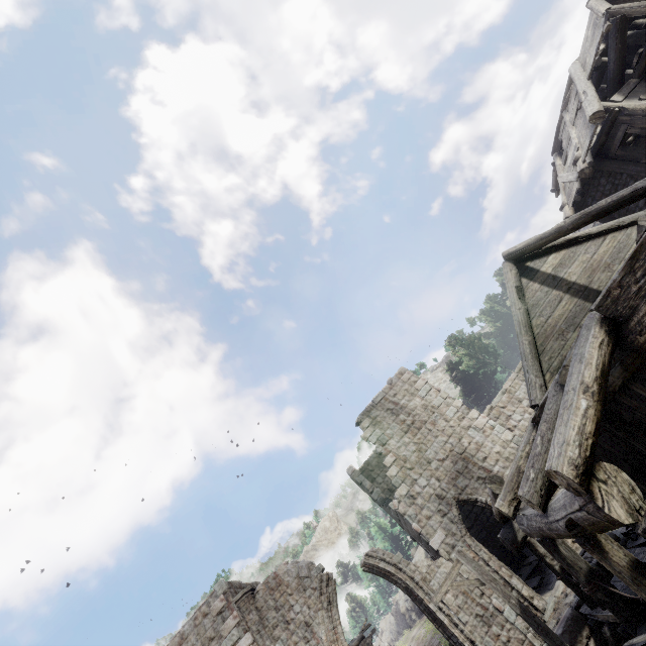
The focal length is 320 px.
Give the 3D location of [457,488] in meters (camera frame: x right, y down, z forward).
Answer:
(5.82, 7.13, 13.96)

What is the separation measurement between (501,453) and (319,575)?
30.5 ft

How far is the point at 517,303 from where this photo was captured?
1008cm

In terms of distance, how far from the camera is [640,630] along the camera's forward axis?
585cm

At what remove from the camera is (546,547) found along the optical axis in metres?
6.79

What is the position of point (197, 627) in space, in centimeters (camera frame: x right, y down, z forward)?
(-505, 1223, 1298)

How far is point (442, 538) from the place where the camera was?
1298 centimetres

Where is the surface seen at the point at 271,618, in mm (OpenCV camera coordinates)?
(-2070, 11754, 12859)

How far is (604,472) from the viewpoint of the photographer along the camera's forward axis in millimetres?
3770

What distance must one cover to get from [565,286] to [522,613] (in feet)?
29.5

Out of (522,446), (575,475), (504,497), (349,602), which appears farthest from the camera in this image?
(349,602)

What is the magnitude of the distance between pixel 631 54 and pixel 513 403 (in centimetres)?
2250

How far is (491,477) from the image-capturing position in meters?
7.72

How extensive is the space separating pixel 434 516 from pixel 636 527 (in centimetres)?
1173

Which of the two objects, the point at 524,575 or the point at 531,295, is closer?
the point at 531,295

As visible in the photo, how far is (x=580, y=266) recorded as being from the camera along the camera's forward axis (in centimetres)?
1044

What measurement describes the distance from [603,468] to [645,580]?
2.49 metres

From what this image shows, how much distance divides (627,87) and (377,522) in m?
74.0

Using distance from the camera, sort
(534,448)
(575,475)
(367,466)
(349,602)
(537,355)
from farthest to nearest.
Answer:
1. (349,602)
2. (367,466)
3. (537,355)
4. (534,448)
5. (575,475)

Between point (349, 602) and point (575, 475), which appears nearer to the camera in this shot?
point (575, 475)

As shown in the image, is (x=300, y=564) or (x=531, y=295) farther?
(x=300, y=564)

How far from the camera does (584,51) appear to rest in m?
15.5

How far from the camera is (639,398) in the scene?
201 inches
